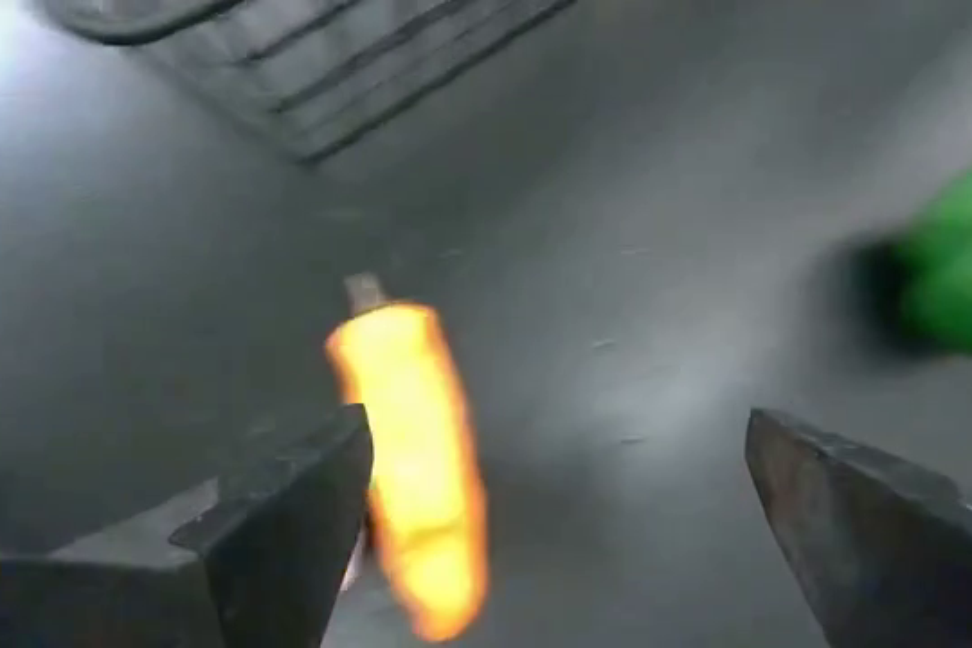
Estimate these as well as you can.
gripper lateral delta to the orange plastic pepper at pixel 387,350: left 0.055 m
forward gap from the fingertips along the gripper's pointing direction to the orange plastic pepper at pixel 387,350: 0.099 m
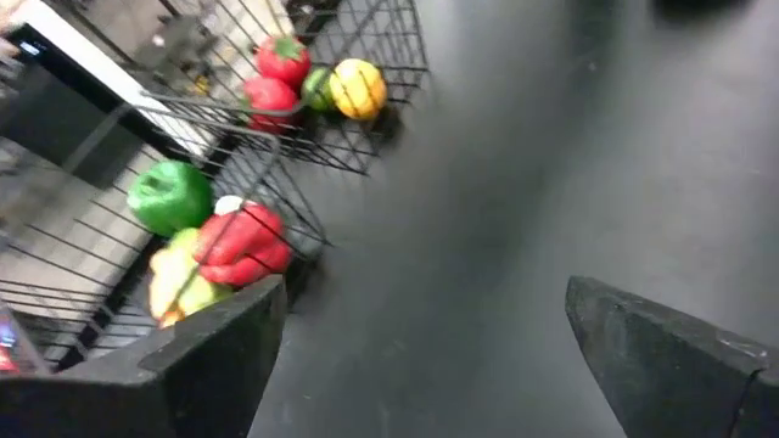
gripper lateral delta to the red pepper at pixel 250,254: left 0.134 m
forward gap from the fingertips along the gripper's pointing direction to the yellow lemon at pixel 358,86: 0.339 m
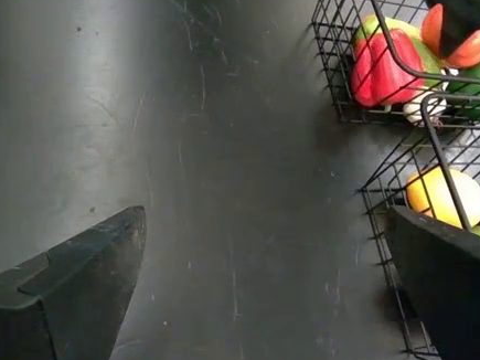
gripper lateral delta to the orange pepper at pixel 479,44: right 0.237 m
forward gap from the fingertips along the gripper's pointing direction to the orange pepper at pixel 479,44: 0.298 m
